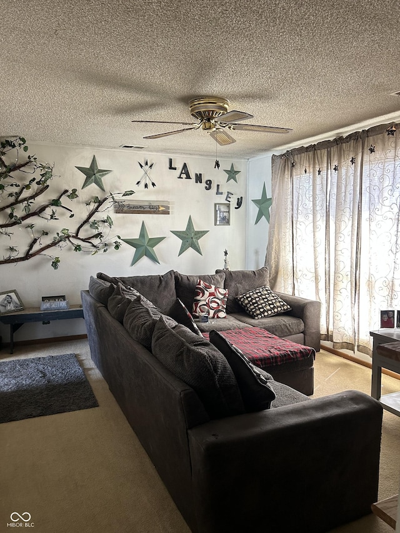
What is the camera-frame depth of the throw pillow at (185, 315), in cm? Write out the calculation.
Edge pixels: (169, 309), (202, 336)
True span across the view ≈ 34.3 cm
Span in the image = sqrt((202 - 169)^2 + (336 - 309)^2) = 43 px
Focal length ≈ 420 px
Distance = focal length * true span / span in the image = 420 * 34.3 / 43 = 335.0 cm
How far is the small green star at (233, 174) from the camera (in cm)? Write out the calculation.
Edge pixels: (232, 163), (232, 180)
True span across the view ≈ 24.8 cm
Span in the image = 180 - 163 = 17 px
Distance = focal length * true span / span in the image = 420 * 24.8 / 17 = 612.7 cm
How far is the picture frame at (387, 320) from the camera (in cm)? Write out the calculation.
Edge pixels: (387, 309), (387, 328)
True span across the view ≈ 15.4 cm
Span in the image = 328 - 309 = 19 px
Distance = focal length * true span / span in the image = 420 * 15.4 / 19 = 340.4 cm
